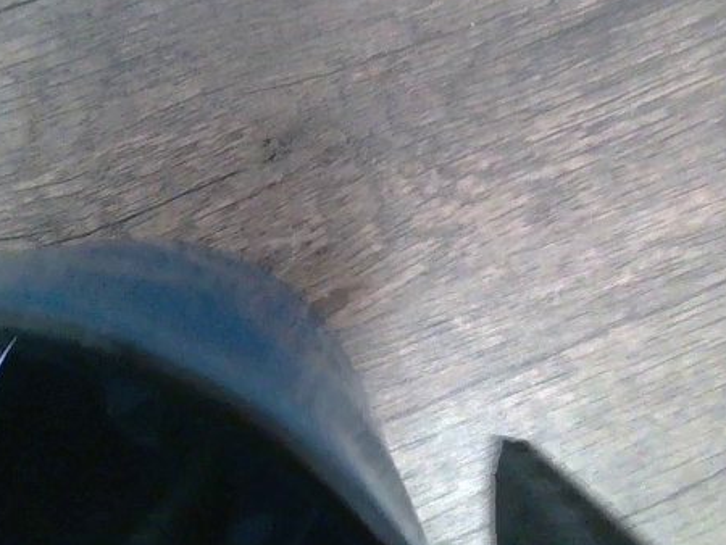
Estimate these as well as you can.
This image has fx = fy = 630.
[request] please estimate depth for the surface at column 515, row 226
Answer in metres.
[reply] 0.137
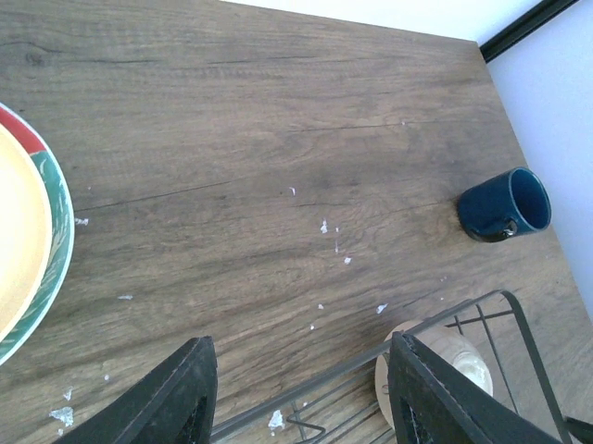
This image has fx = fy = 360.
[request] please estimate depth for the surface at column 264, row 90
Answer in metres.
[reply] 0.412
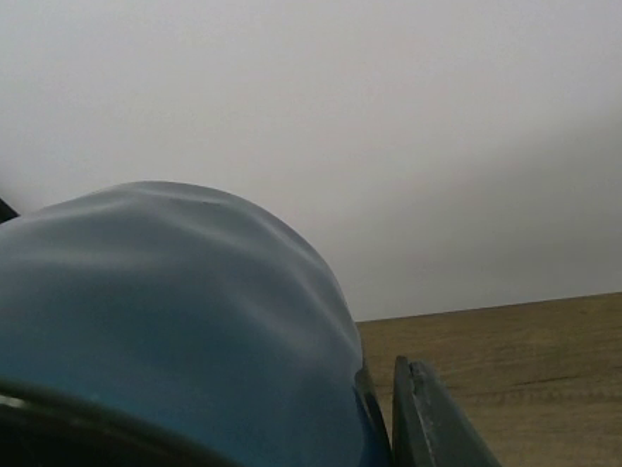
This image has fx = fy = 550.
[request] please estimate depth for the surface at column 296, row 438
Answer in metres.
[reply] 0.066
